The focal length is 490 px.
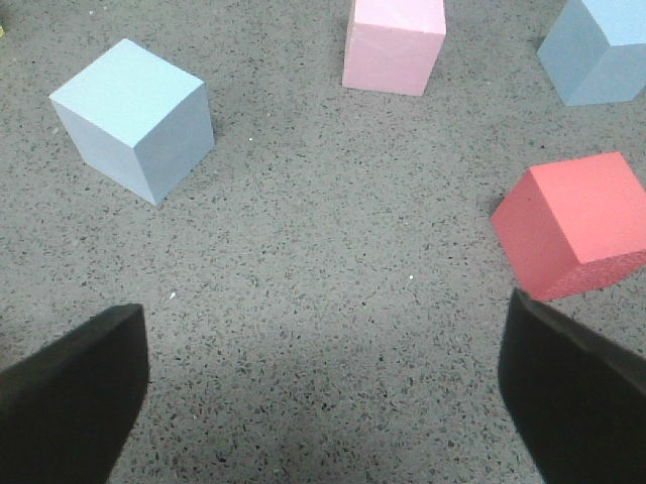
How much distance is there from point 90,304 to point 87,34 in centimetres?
22.1

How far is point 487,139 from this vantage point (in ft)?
1.204

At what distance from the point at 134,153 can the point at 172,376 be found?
12.1 centimetres

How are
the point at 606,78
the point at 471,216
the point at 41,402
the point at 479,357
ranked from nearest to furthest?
the point at 41,402
the point at 479,357
the point at 471,216
the point at 606,78

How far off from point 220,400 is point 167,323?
53 millimetres

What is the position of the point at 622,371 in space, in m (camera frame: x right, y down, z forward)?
(0.042, 0.021, 0.069)

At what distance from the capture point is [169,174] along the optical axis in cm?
30.9

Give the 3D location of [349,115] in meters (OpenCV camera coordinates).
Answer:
(0.019, -0.077, 0.367)

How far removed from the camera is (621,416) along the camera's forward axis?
0.068 m

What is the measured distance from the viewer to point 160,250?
300 mm

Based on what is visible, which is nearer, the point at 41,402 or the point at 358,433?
the point at 41,402

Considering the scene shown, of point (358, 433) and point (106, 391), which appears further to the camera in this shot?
point (358, 433)

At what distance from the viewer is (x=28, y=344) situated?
26.6 centimetres

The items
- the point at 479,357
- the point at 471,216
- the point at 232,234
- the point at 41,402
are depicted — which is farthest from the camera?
the point at 471,216

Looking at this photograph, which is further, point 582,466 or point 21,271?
point 21,271

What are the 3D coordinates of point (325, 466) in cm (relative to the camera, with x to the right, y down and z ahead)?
(0.1, 12.4, 25.0)

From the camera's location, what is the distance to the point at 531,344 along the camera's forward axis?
3.52 inches

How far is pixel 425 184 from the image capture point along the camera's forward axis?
342mm

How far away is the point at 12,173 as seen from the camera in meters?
0.316

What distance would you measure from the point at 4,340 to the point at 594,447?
0.287 metres

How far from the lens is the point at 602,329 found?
300 mm

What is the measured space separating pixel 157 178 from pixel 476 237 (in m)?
0.205

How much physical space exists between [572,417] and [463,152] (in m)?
0.298
